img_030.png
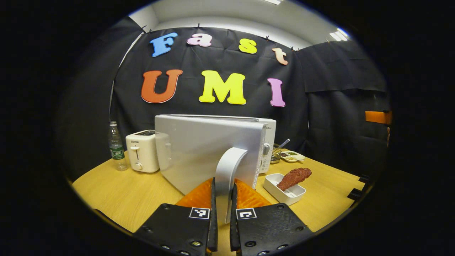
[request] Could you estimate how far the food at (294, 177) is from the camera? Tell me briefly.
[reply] Depth: 23.6 cm.
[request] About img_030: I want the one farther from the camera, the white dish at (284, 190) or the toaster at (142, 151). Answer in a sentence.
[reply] It would be the toaster.
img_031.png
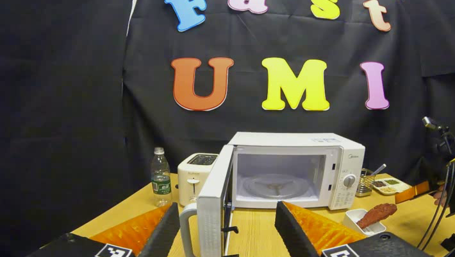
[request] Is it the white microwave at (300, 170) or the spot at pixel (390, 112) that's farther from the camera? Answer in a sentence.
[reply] The spot at pixel (390, 112) is the farther one.
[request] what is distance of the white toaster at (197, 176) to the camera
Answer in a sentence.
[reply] The depth is 56.9 cm.
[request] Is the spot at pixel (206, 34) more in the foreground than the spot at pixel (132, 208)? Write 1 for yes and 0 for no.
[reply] 0
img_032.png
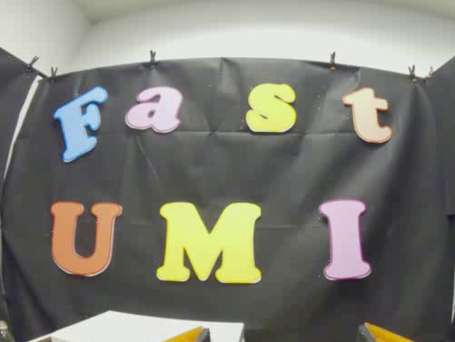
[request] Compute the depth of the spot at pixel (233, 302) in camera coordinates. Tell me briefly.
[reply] 87.7 cm.
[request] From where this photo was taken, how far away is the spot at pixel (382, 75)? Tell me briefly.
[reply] Roughly 112.3 cm from the viewpoint.
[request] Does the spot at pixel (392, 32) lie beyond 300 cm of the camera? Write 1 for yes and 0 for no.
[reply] 0
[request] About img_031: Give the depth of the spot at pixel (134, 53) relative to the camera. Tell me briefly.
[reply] Around 89.7 cm.
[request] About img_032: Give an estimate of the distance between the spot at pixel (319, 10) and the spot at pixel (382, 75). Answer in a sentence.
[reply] The distance is about 101.6 cm.
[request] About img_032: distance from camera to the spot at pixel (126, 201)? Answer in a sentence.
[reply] It's roughly 103.3 cm from the lens.
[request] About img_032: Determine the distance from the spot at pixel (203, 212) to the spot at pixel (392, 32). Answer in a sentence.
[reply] The distance is about 182.4 cm.
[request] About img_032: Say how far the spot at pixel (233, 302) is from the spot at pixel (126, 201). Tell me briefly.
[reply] About 56.4 cm apart.
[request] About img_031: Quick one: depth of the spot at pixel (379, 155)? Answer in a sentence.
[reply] It's 87.5 cm away.
